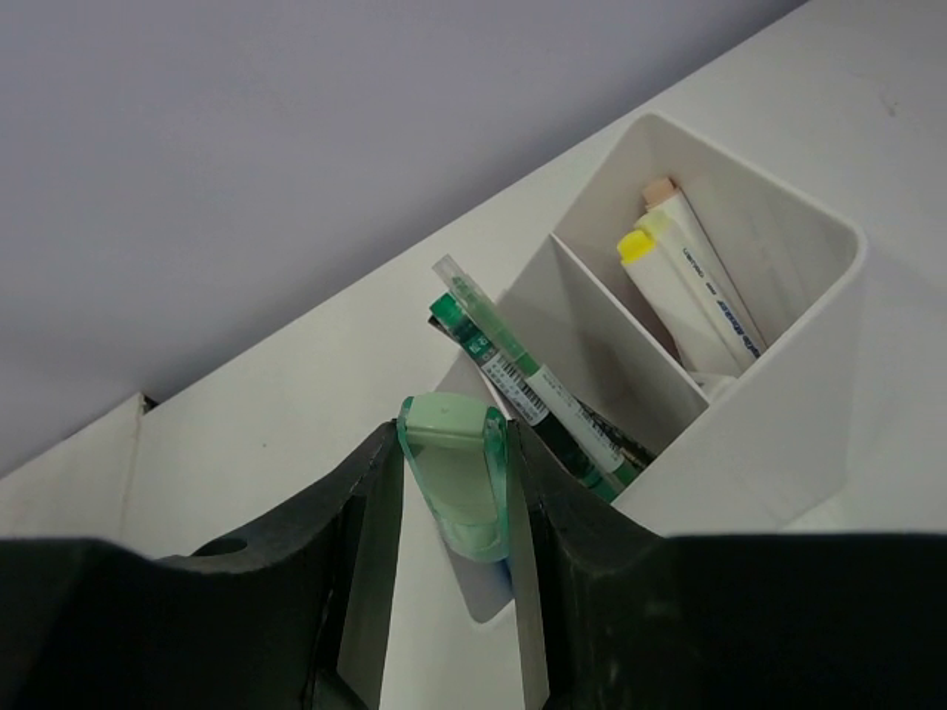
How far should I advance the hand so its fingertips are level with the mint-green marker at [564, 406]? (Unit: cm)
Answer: 4.3
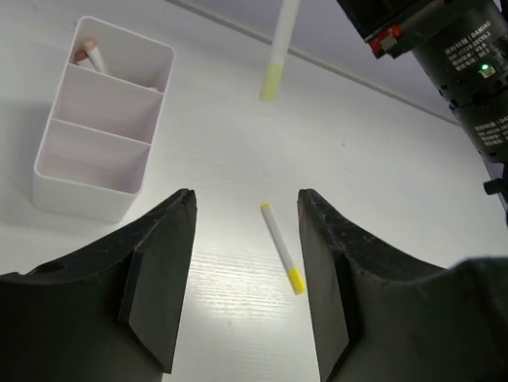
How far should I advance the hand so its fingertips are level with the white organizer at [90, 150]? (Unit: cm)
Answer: 15.9
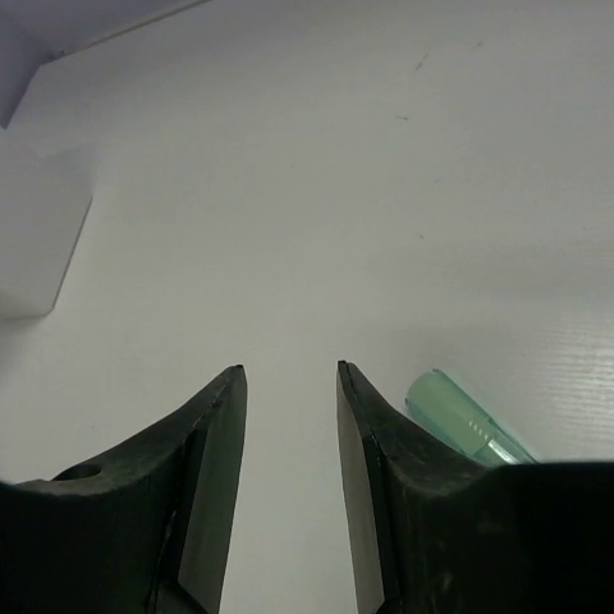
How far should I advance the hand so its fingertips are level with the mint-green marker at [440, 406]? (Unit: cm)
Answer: 4.6
